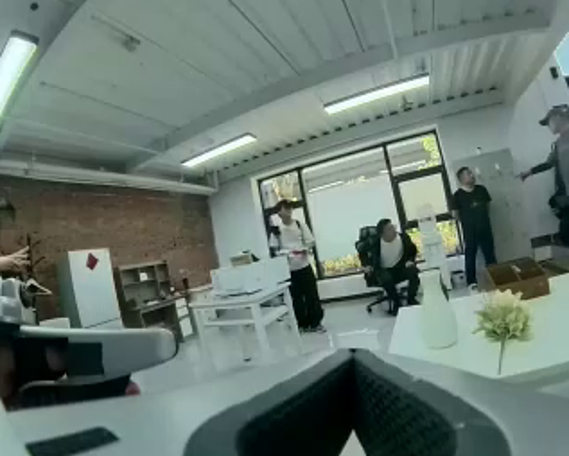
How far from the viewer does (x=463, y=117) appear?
11.165 ft

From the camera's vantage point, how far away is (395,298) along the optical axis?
3203 millimetres

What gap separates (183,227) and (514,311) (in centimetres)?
513.9

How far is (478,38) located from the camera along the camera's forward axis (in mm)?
1762

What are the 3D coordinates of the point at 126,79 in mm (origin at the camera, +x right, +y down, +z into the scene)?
(-1544, -1344, 2312)

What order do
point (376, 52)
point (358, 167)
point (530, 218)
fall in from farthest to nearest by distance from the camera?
point (358, 167)
point (530, 218)
point (376, 52)

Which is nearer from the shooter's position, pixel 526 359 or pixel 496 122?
pixel 526 359

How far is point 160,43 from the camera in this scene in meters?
1.961

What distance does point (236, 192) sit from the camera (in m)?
5.238

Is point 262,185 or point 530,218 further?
point 262,185

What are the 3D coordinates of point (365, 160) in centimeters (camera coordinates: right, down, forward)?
(134.4, -116.0, 438.4)

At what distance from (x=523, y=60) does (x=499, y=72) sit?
529 millimetres

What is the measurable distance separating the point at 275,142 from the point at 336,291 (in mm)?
2708

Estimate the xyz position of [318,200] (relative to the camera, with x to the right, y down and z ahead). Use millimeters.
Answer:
(598, -499, 4823)

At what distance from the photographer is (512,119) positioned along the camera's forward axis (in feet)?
9.850

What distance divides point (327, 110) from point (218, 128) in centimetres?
133.2

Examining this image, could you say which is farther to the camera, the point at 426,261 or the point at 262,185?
the point at 262,185

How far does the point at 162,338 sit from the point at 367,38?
2.811 metres

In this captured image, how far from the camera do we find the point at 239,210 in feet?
17.071

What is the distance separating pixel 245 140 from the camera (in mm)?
3290

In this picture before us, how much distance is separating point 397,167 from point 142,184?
401.0 centimetres

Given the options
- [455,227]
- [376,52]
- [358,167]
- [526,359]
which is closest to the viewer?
[526,359]

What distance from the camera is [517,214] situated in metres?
2.664
